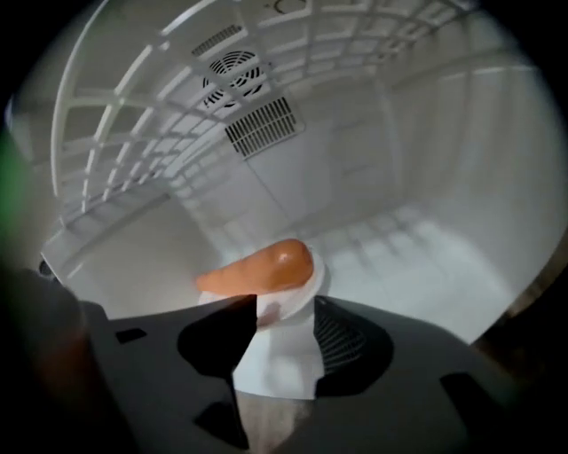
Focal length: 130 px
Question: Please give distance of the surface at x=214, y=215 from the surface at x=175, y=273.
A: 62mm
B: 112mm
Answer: B

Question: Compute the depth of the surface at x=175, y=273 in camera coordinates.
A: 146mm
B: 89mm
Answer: A

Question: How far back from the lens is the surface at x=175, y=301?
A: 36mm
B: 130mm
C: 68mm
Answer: B

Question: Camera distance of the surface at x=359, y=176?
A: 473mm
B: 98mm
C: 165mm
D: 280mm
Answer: C

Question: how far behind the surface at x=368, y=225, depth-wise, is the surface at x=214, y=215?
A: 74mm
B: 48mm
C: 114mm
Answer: B

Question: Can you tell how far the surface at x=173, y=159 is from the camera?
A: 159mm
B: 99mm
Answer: A

